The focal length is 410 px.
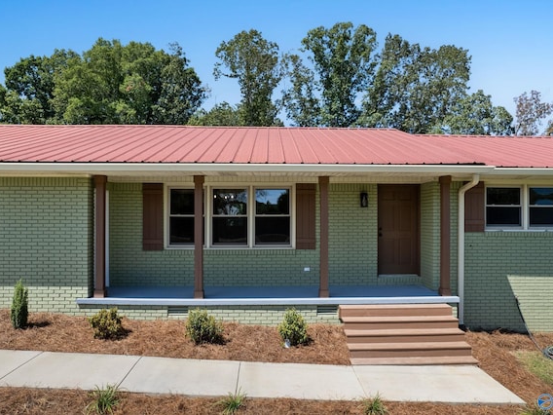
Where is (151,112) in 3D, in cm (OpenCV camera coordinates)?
(-801, -608, 2631)

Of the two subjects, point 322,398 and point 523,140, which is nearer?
point 322,398

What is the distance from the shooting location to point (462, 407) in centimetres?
477

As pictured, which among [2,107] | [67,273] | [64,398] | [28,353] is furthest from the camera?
[2,107]

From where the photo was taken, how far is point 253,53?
83.4 feet

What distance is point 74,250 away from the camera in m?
7.40

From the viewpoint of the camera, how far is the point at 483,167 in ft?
23.2

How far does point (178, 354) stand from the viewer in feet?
19.8

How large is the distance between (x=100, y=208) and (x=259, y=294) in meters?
3.28

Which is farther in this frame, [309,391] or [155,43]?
[155,43]

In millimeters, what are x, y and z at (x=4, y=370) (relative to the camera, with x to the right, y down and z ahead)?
(-3477, 2085, 5288)

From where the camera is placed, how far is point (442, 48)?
27.2m

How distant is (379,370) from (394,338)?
33.6 inches

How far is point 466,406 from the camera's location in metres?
4.80

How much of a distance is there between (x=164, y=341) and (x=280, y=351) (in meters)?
1.84

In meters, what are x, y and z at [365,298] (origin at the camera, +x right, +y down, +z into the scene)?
(1.61, 1.65, 7.34)

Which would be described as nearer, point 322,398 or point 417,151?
point 322,398

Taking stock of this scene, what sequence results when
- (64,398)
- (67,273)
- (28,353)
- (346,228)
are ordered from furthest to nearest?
(346,228) > (67,273) > (28,353) > (64,398)

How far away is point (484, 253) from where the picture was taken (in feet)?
26.7

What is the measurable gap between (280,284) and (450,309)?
3.39 m

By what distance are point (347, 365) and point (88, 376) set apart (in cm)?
351

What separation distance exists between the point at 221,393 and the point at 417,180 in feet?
19.2

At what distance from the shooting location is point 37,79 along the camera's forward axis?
29.6 m
